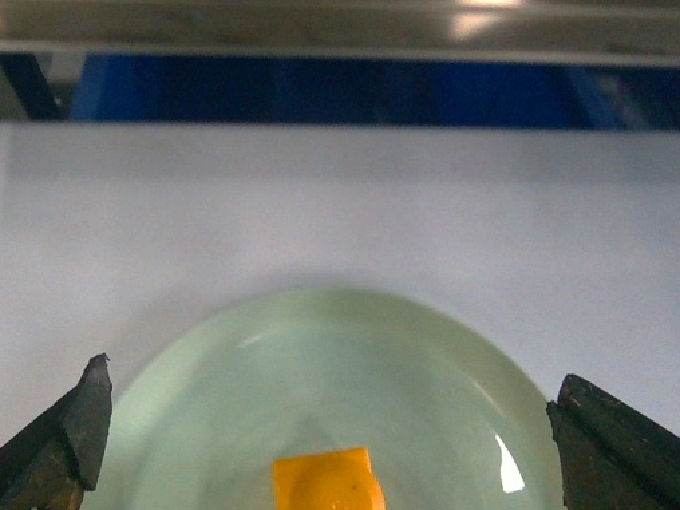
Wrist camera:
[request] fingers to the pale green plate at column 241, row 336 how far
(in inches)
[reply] ~4.6 in
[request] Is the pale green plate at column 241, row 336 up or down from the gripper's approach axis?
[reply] down
